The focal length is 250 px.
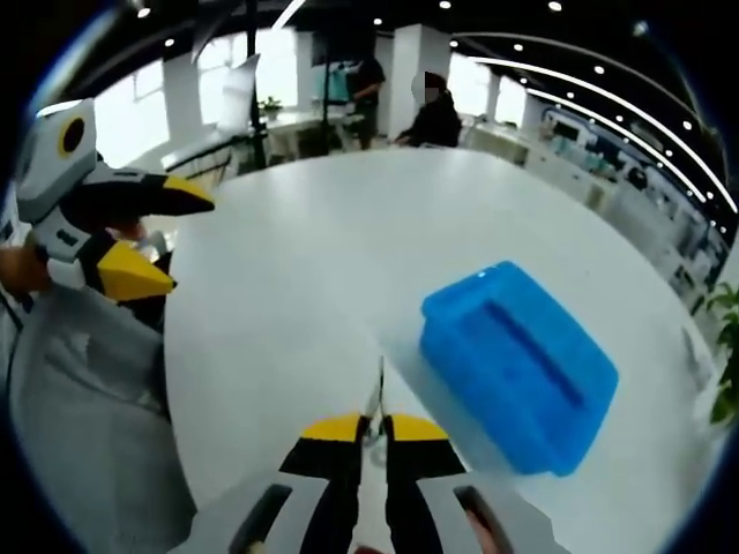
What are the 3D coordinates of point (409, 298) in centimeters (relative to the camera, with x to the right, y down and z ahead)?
(3.8, 0.4, 25.2)

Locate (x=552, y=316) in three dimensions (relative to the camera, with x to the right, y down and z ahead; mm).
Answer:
(167, 21, 183)

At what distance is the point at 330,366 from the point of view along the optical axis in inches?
7.68

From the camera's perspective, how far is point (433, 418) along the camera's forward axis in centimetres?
16.6

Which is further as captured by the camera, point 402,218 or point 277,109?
point 277,109

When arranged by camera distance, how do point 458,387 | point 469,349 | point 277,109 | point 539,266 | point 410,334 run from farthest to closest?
1. point 277,109
2. point 539,266
3. point 410,334
4. point 458,387
5. point 469,349

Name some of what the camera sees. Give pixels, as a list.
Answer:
- tweezers (380, 387)

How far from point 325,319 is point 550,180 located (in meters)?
2.55

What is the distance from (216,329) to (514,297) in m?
0.30

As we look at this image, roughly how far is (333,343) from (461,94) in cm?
508.6

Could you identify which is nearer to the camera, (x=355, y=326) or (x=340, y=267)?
(x=355, y=326)

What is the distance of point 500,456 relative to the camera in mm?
140

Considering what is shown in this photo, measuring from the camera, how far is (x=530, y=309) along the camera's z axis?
0.667ft

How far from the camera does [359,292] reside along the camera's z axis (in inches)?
10.03

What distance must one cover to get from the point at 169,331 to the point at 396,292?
262 mm

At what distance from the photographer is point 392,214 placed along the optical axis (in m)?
0.38

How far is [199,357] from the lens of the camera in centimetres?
18.7

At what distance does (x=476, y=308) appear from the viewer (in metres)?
0.23
